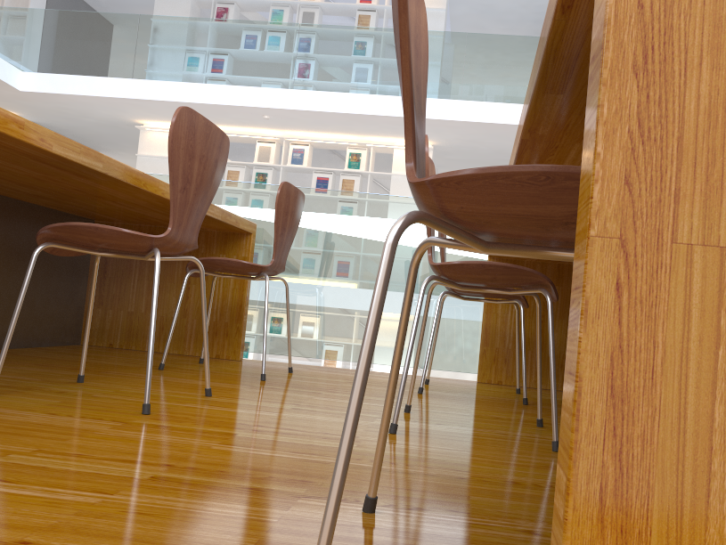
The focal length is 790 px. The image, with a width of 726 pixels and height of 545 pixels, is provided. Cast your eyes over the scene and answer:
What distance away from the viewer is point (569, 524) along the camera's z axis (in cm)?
36

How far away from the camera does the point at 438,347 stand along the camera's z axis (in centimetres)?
353

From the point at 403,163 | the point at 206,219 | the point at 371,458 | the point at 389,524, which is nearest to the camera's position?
the point at 389,524

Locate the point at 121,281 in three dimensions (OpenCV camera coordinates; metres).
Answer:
(-1.07, 0.04, 3.54)

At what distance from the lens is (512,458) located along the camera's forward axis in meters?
1.58

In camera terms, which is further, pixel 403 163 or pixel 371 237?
pixel 403 163

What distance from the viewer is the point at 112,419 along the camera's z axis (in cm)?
162

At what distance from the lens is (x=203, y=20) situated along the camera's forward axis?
8.77 meters

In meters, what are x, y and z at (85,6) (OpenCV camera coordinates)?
(-4.02, -3.85, 11.59)

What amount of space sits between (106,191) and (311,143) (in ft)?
24.3

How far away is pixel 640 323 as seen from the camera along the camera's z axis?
364mm

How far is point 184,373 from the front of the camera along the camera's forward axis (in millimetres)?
2688

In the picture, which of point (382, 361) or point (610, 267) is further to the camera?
point (382, 361)

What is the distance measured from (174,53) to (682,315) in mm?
9053

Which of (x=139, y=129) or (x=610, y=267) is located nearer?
(x=610, y=267)

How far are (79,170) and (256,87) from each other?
6.71 metres

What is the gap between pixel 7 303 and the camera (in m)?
2.97

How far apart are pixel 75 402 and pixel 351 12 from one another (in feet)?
28.9

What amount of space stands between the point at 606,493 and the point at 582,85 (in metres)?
0.67

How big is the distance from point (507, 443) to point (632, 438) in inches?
57.5

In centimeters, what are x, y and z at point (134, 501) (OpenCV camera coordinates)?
(-29, 29, 101)

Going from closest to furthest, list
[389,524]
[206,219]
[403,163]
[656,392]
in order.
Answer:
[656,392] → [389,524] → [206,219] → [403,163]

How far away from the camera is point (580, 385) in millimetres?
366
